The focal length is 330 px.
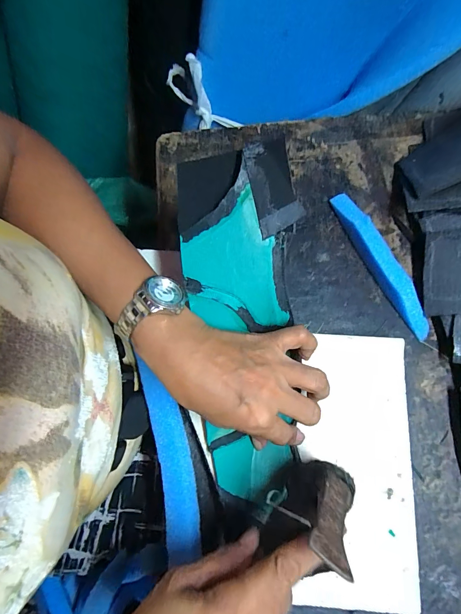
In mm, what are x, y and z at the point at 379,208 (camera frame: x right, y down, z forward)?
(174, -115, 386)

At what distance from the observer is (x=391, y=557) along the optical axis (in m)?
0.27

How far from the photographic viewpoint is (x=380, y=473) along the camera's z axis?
28.6 centimetres

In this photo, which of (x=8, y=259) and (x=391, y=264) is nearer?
(x=8, y=259)

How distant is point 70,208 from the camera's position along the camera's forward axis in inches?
9.98

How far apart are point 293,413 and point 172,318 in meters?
0.11

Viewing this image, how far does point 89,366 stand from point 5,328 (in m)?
0.08

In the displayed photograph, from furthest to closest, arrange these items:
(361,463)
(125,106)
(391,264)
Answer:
(125,106), (391,264), (361,463)

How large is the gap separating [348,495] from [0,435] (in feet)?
0.69

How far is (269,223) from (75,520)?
24.3 cm

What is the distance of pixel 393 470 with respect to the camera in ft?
0.94

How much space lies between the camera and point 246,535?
0.23 m

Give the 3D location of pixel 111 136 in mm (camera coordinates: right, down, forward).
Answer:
(-306, -439, 849)

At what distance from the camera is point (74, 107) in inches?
27.72

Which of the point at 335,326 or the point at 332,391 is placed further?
the point at 335,326

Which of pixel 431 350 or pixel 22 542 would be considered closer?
pixel 22 542

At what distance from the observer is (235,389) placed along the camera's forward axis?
8.96 inches

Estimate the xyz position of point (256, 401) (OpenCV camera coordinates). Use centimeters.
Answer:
(1.7, 6.4, 22.2)

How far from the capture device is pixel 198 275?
0.26 m

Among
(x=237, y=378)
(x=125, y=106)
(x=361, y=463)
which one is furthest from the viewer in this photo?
(x=125, y=106)

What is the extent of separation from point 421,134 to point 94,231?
40.7cm

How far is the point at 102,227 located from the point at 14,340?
0.12m

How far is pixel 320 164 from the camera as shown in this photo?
398mm
